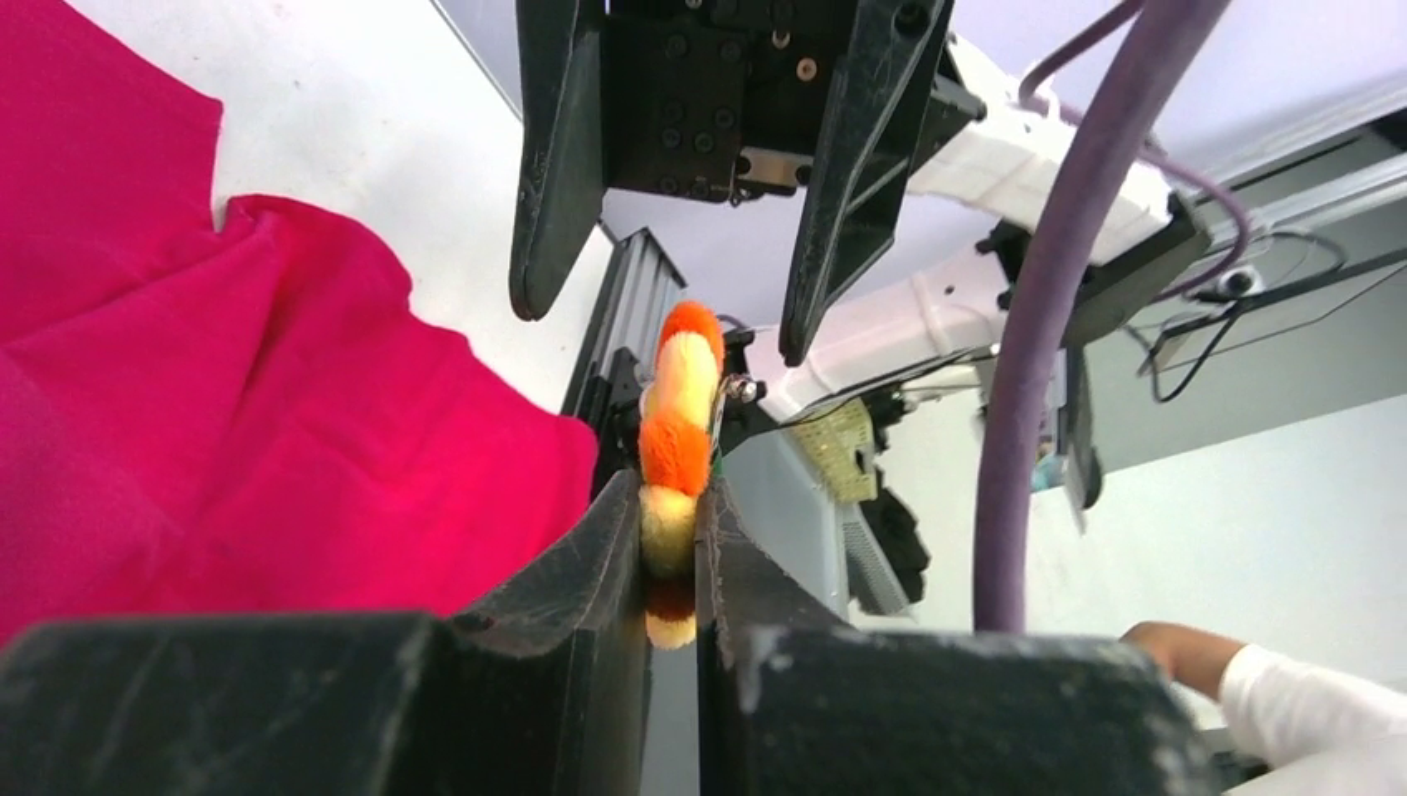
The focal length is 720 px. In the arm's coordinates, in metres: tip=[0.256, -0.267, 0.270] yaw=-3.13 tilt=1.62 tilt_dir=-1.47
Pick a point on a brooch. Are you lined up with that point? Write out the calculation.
Brooch: at (677, 435)
Where the gripper would land, going straight down: (59, 718)
Offset right in the picture ≈ -0.023 m (measured parallel to the ground, though from here the point appears right of the landing spot)
Offset up in the picture ≈ -0.012 m (measured parallel to the ground, though from here the point appears above the landing spot)
Picture right, in the arm's axes = (cos(yaw), sin(yaw)) = (cos(-3.13), sin(-3.13)) = (-1.000, -0.012)
Picture up, in the arm's axes = (-sin(yaw), cos(yaw)) = (0.012, -1.000)
Move = offset right * picture right + offset up * picture up = -0.023 * (-1.000, -0.012) + (-0.012) * (0.012, -1.000) = (0.023, 0.012) m
Target = tip + move = (0.256, -0.267) + (0.023, 0.012) = (0.279, -0.255) m
Length of the move = sqrt(0.023^2 + 0.012^2) = 0.026 m
Lined up (within 0.02 m)? 0.026 >= 0.02, so no
